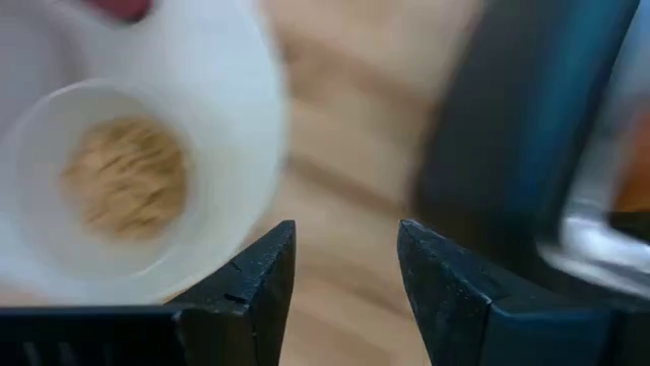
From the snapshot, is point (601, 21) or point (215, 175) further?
point (215, 175)

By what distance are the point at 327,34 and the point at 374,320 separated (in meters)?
0.272

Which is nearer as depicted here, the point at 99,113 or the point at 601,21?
the point at 601,21

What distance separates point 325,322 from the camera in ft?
1.024

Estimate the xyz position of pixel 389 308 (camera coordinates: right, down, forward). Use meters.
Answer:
(0.055, 0.119, 0.309)

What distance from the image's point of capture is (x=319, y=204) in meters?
0.306

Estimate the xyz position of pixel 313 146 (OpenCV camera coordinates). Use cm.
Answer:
(-1.7, -3.4, 30.3)

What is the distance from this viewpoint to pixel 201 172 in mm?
305

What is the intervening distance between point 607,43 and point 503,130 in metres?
0.053

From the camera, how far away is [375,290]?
1.013 feet

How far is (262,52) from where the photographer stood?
0.297m

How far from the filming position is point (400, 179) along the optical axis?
0.987ft

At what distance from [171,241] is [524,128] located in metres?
0.297

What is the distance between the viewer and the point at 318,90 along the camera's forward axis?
0.982ft

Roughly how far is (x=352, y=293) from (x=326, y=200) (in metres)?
0.092

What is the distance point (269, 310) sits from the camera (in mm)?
68

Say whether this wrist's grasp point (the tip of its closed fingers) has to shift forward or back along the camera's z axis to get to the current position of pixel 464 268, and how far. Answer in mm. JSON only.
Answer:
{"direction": "back", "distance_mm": 37}

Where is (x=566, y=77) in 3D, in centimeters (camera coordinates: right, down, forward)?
(9.7, -4.4, 13.4)

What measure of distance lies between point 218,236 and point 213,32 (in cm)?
19.0

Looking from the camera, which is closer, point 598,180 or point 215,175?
point 598,180

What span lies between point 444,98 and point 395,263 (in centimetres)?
16.0

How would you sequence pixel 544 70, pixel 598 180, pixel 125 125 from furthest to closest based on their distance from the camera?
pixel 125 125 → pixel 544 70 → pixel 598 180

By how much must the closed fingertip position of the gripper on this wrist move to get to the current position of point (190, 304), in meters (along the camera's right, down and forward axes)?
(-0.034, 0.002, -0.055)

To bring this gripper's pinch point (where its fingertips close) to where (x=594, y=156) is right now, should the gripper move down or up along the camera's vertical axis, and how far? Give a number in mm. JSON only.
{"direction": "up", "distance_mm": 29}

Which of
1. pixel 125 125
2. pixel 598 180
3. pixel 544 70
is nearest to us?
pixel 598 180

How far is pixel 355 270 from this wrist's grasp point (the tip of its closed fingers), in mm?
210

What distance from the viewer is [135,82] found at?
304 millimetres
